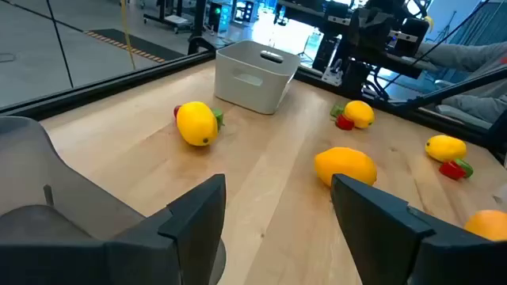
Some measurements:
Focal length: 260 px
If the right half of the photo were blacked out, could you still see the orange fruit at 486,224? no
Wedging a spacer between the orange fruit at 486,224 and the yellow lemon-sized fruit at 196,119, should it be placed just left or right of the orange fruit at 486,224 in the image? left
